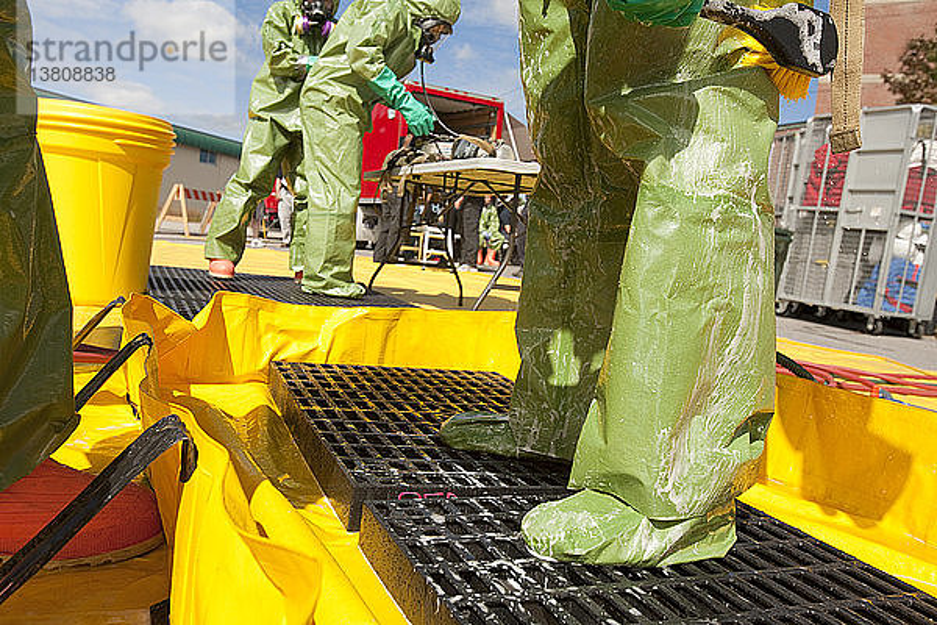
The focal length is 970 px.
Which is farther away in this picture, pixel (651, 494) or the metal grate platform near (399, 435)?
=> The metal grate platform near (399, 435).
Looking at this photo, would you say pixel (862, 432) is nearer to the camera than pixel (708, 246)? Yes or no?
=> No.
What's the depth to pixel (139, 186) in meters?
=> 2.30 meters.
How far apart are pixel (862, 432) and the metal grate platform near (399, 435) in real space, point to point in meters?
=> 0.85 meters.
